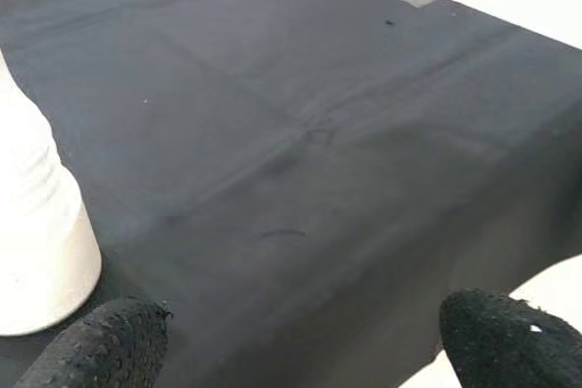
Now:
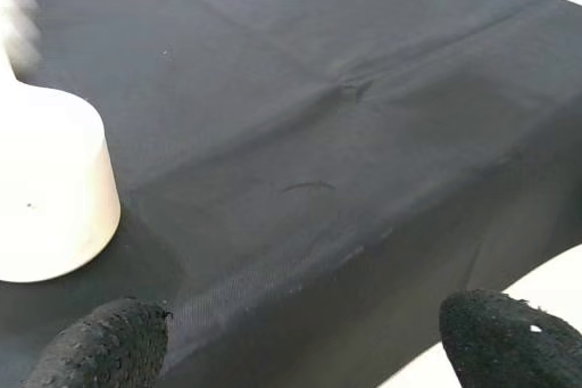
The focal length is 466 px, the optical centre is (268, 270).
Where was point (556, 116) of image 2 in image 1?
[518, 150]
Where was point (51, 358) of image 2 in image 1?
on the gripper
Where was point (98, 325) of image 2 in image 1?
on the gripper
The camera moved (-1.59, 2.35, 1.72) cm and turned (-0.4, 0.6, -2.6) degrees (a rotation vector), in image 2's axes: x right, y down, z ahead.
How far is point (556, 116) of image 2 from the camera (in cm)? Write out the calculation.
Match in image 1: (518, 150)
Lens distortion: small
Without the rotation = (518, 150) rotated by (0.4, -0.6, 2.6) degrees = (517, 159)
Shift in y = 159 - 116 = 43 px
Pixels from centre = 159 - 270 = -111 px
Depth = (focal length · move down - pixels from centre · move ahead) / shift = (466 · 2.35 - (-111) · 1.72) / 43 = (1095.1 - (-190.92)) / 43 = 1286.02 / 43 = 29.9 cm
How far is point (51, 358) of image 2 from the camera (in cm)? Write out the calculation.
Match in image 1: it moves with the camera, so can't triangulate
Estimated depth ≈ 7.0 cm
